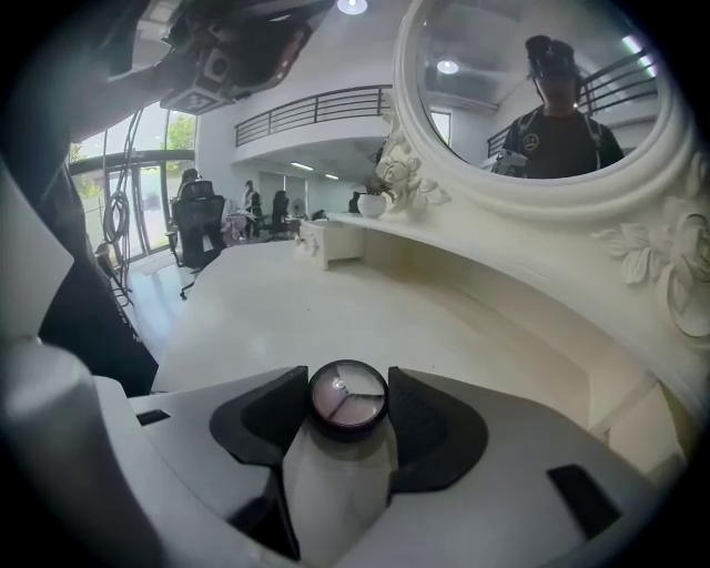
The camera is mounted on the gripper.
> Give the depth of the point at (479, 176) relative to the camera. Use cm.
Depth: 18.6 cm.
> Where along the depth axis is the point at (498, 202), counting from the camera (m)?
0.172 m or so.
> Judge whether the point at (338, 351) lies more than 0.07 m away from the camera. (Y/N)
Y
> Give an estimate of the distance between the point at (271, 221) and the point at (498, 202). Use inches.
Around 156.9 in.
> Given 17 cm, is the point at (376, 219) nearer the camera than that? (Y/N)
N
